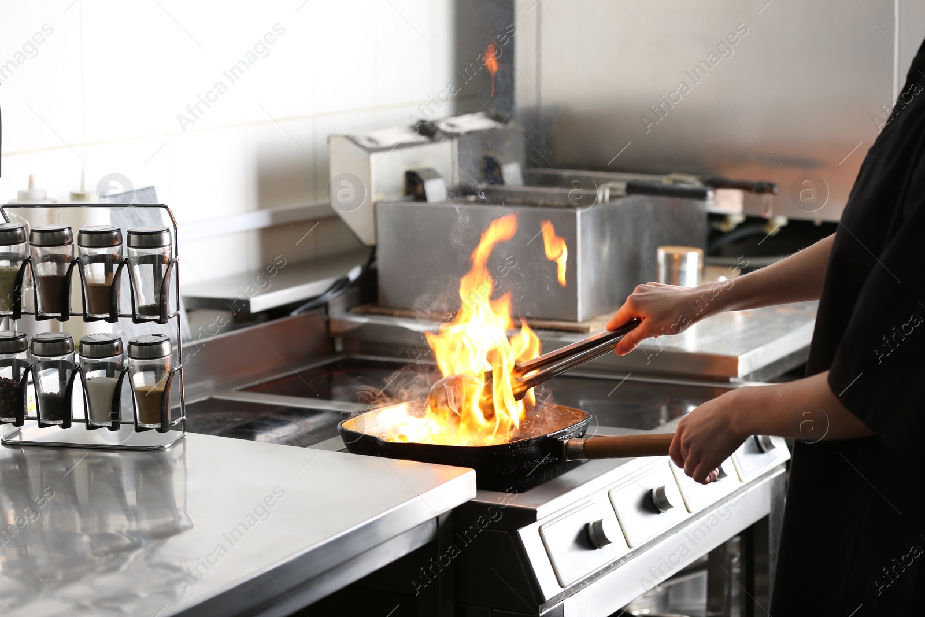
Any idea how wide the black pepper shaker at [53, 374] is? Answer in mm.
About 40 mm.

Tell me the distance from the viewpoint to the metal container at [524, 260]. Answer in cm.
It's about 234.1 cm away.

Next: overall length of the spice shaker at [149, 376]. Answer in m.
Estimated 0.101 m.

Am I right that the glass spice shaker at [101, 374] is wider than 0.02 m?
Yep.

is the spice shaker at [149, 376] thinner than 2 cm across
Nope.

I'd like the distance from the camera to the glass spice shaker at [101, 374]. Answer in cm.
It's 177.5 cm away.

